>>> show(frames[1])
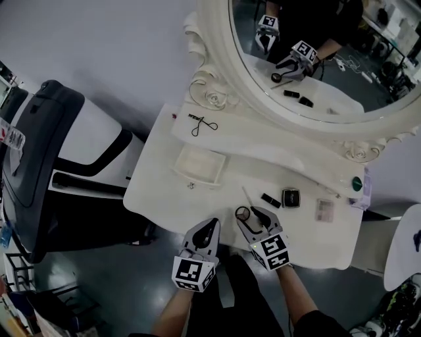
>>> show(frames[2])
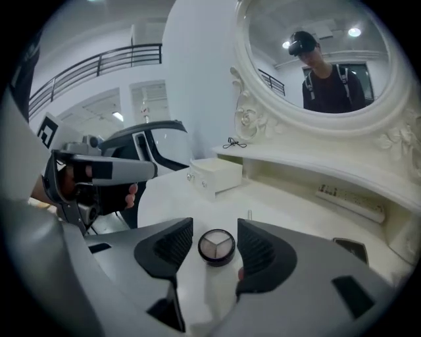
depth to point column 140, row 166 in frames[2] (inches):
4.1
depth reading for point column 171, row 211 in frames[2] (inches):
8.3
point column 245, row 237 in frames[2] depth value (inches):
3.1
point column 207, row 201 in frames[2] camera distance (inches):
9.1
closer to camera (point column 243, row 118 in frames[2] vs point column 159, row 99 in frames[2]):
point column 243, row 118 in frames[2]
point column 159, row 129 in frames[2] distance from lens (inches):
21.3
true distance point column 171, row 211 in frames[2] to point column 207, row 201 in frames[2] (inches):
3.4
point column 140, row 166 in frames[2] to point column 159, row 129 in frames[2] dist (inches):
21.8
